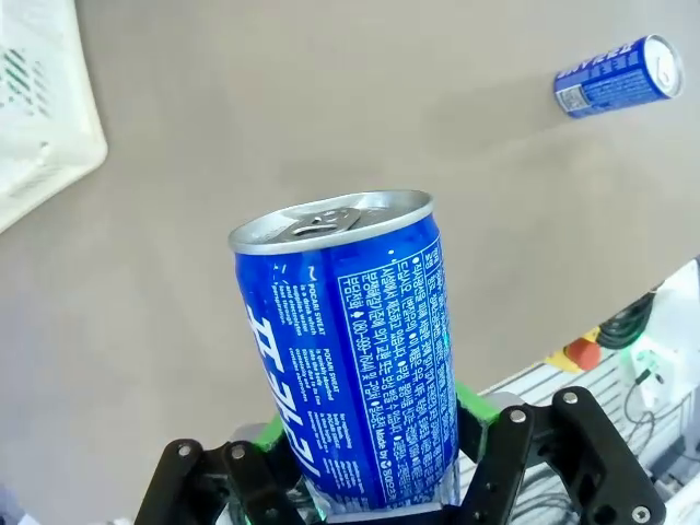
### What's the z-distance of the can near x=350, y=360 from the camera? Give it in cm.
Around 8.5 cm.

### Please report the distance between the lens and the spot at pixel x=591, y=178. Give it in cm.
Its depth is about 34.5 cm.

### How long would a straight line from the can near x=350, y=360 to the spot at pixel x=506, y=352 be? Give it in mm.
Just about 324 mm.

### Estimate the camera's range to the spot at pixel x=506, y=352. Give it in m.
It's 0.364 m away.

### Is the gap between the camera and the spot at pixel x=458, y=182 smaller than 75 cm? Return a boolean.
true

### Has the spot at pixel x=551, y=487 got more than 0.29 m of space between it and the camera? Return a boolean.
true

